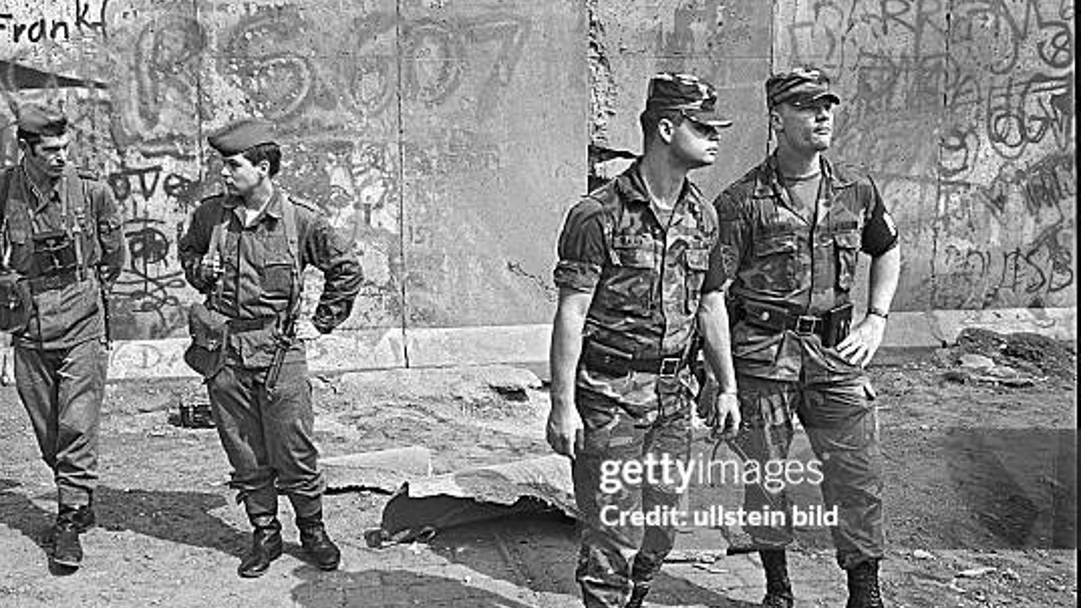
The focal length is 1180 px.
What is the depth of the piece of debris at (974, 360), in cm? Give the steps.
Edges: (958, 360), (994, 363)
Real size ≈ 30.0 cm
Size in pixels = sqrt((994 - 958)^2 + (363 - 360)^2) = 36 px
Depth = focal length * real size / size in pixels = 1180 * 30.0 / 36 = 983.3 cm
